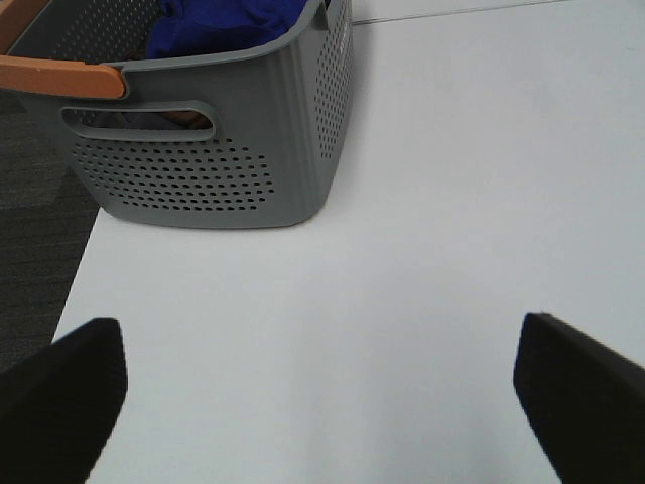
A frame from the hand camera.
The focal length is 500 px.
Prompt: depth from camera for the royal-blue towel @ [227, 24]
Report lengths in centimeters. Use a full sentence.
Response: In this image, the depth of the royal-blue towel @ [227, 24] is roughly 53.2 cm.

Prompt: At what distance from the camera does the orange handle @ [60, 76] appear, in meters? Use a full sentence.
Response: The camera sees the orange handle @ [60, 76] at a depth of 0.337 m.

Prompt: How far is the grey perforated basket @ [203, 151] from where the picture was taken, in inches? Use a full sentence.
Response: Seen from the camera, the grey perforated basket @ [203, 151] lies at a depth of 15.3 in.

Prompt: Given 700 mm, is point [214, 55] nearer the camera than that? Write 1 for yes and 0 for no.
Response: 1

